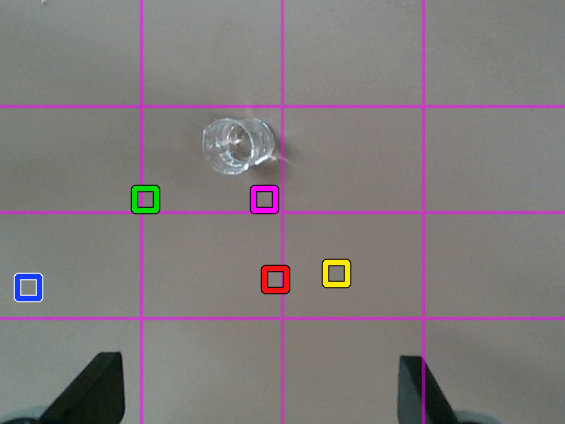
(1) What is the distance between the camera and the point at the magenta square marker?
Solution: ~467 mm
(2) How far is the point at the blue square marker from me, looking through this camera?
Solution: ~598 mm
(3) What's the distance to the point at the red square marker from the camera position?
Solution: ~483 mm
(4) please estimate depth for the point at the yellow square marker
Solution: ~459 mm
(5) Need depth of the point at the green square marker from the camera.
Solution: ~513 mm
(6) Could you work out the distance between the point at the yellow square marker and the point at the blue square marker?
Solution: ~396 mm
